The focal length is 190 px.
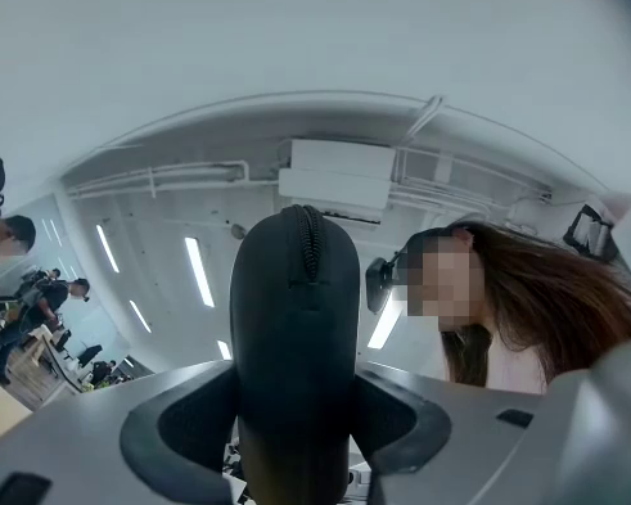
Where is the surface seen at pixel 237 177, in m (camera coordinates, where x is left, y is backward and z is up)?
(0.749, -1.757, 0.744)

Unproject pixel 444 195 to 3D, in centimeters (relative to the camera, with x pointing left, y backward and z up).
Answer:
(-130.3, -180.6, 58.0)

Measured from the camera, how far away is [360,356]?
3.218 m

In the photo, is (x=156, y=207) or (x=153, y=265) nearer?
(x=156, y=207)

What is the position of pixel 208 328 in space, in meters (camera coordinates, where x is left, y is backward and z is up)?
(2.291, -3.630, -1.641)

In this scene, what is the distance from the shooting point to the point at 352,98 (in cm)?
80.0

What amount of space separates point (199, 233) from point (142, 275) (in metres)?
2.460

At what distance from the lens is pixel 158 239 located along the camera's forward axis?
290.6 centimetres

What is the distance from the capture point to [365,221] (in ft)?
6.045

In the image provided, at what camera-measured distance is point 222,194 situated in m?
2.448

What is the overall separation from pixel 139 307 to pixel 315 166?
5.525 metres

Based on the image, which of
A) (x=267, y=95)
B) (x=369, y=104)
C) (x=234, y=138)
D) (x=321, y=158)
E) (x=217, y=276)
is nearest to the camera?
(x=267, y=95)

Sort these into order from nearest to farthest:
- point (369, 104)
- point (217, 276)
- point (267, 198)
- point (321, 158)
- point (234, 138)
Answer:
point (369, 104)
point (321, 158)
point (234, 138)
point (267, 198)
point (217, 276)

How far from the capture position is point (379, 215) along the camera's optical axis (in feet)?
5.836

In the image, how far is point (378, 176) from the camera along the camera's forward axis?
157.4cm

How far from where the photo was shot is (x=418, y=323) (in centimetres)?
262.3

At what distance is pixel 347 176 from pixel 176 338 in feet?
17.389

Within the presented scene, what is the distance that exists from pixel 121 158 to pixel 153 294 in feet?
10.098

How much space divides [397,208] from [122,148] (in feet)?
10.040

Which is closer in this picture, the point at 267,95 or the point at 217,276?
the point at 267,95

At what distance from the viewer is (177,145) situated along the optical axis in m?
2.014

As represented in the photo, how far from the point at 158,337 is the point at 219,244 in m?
3.993

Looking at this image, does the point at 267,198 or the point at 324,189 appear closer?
the point at 324,189
